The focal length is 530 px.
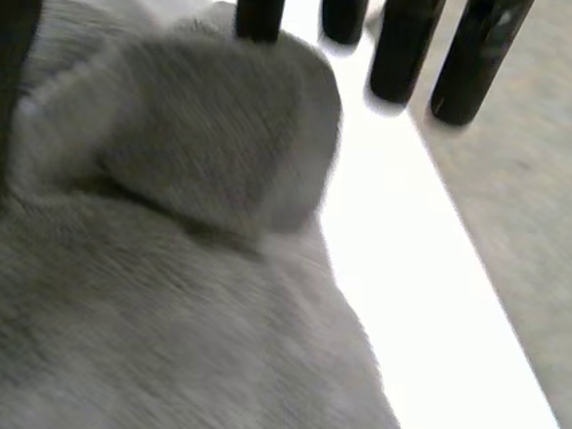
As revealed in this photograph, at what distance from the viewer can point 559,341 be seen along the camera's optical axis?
0.626m

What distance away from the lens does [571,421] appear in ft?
2.002

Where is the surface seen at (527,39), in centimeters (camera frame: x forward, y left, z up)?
(68.3, -30.4, 22.2)

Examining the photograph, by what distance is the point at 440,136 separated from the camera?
28.68 inches

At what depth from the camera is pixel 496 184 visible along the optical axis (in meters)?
0.683

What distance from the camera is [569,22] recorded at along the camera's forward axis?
660 mm

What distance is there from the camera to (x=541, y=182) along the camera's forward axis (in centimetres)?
65.6

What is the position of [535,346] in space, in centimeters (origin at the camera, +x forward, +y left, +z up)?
(63.8, -29.1, -15.5)

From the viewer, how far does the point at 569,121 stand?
648 millimetres

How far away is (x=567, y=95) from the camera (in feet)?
2.140

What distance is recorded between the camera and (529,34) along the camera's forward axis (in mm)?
682
